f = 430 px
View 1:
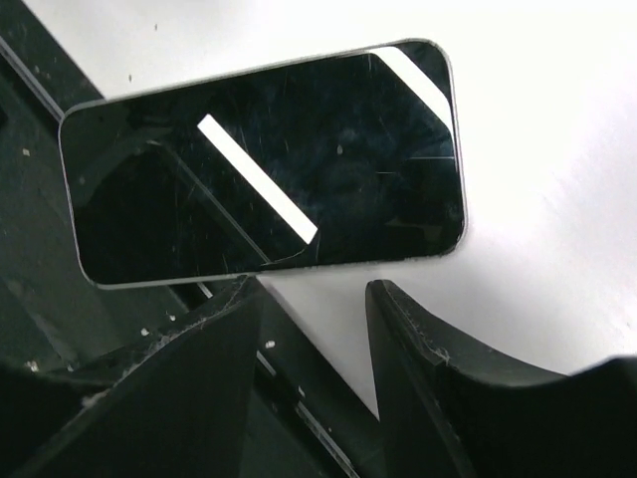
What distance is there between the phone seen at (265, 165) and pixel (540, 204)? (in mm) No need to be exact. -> 93 mm
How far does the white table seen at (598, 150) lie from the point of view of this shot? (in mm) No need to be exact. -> 132 mm
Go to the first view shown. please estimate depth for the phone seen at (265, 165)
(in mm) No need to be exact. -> 154 mm
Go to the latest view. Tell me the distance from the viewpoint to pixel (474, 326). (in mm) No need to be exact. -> 146 mm
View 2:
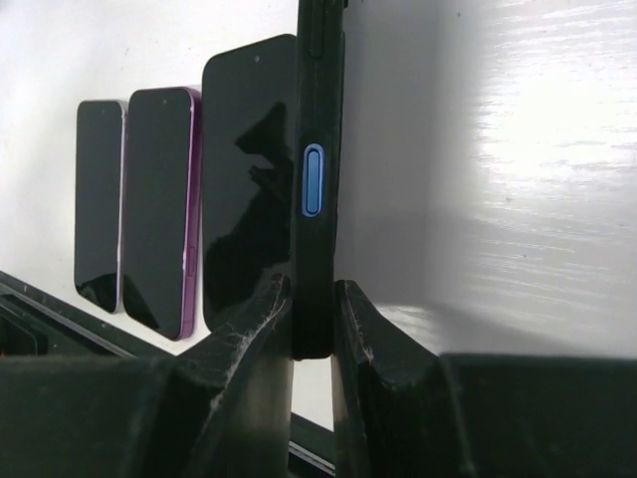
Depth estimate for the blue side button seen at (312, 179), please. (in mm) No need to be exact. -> 120 mm
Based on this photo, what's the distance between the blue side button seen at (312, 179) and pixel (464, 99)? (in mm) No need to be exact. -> 71 mm
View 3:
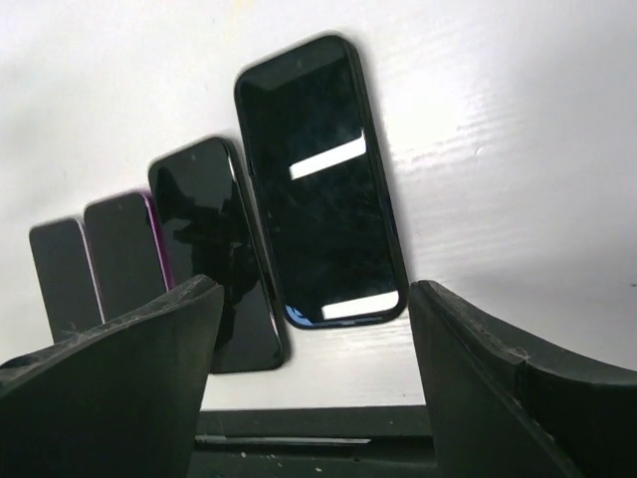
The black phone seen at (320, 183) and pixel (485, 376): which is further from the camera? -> The black phone seen at (320, 183)
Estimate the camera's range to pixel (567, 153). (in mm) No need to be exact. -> 187 mm
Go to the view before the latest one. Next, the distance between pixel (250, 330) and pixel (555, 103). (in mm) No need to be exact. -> 117 mm
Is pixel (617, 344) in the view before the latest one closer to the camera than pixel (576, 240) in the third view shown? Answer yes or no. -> Yes
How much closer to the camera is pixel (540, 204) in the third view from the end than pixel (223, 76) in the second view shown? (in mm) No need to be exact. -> 80 mm
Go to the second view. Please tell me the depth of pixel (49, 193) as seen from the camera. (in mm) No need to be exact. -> 377 mm
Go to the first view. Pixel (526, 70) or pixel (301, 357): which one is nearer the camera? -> Pixel (526, 70)
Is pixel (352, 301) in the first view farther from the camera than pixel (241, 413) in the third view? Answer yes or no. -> No
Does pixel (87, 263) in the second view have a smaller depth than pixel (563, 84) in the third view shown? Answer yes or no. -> No
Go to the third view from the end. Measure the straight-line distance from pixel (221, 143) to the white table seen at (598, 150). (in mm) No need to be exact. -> 126 mm
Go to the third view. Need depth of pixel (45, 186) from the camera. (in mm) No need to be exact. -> 348 mm
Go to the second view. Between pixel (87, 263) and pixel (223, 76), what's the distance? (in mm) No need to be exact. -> 189 mm
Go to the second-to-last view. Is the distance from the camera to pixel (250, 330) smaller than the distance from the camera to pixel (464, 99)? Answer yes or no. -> Yes
